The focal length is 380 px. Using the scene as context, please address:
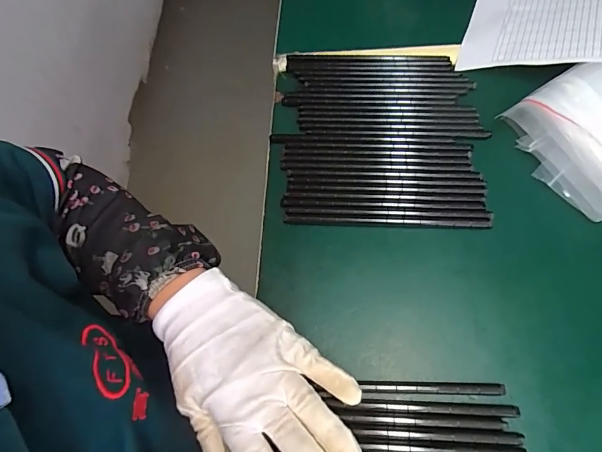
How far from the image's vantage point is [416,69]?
1.275ft

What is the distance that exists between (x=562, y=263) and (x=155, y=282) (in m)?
0.316

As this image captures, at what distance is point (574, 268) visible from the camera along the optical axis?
291mm

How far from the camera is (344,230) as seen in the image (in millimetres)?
323

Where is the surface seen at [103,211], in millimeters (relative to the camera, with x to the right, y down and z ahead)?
(-154, -12, 319)

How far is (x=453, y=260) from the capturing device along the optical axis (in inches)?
11.77

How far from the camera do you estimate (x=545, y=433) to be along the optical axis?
237 mm

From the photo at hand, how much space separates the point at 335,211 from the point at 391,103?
0.441 feet

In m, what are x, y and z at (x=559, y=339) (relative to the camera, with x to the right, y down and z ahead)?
(0.193, 0.084, 0.268)

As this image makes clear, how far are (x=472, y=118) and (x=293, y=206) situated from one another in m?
0.196

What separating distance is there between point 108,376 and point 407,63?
14.86 inches

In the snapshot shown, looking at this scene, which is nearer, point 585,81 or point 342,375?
point 342,375

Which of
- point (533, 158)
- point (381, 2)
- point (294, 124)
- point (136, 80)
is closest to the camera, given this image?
point (533, 158)

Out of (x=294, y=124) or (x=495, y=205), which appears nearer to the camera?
(x=495, y=205)

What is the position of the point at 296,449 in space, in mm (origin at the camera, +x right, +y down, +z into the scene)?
(-2, 136, 235)

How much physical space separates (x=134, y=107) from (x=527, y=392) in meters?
1.717

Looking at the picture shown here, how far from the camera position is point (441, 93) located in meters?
0.375

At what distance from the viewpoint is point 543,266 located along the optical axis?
0.293 meters

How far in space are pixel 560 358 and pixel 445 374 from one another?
0.088 metres

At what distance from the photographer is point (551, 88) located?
325mm

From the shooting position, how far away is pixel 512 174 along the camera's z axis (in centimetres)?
32.3

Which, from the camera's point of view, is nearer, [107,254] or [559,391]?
[559,391]

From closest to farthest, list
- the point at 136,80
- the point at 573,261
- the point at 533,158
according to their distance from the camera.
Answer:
the point at 573,261 < the point at 533,158 < the point at 136,80
